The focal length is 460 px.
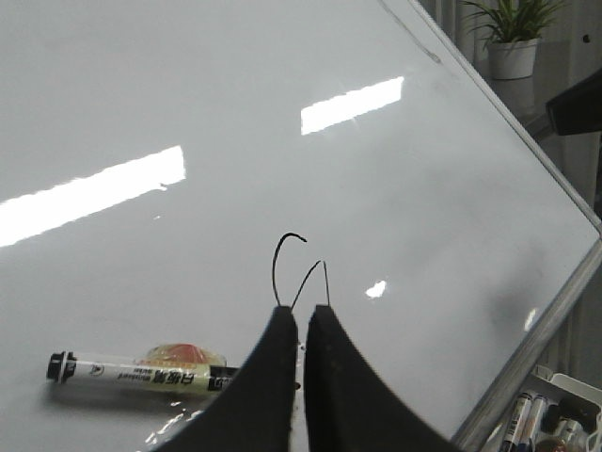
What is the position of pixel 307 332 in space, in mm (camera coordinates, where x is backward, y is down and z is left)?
(-101, 27, -1)

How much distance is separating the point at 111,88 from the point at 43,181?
0.094 meters

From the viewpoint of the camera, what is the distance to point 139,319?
0.282m

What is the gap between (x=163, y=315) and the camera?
290 mm

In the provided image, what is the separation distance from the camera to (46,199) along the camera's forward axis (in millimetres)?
292

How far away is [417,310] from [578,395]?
313 millimetres

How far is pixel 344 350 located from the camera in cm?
9.0

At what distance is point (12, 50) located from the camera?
1.071 ft

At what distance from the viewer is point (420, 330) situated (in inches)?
14.91

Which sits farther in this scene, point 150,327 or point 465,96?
point 465,96

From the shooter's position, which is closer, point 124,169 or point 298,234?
point 124,169

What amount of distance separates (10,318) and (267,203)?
185 mm

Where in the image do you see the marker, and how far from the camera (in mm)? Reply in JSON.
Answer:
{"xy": [141, 371], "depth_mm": 246}

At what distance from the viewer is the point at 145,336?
0.279 m

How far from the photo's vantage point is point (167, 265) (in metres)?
0.307

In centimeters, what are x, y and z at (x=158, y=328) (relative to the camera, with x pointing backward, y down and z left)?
(-28.5, 7.4, 8.8)

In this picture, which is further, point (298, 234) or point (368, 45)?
point (368, 45)

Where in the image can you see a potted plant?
[514, 39]

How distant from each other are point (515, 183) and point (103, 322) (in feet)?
1.563
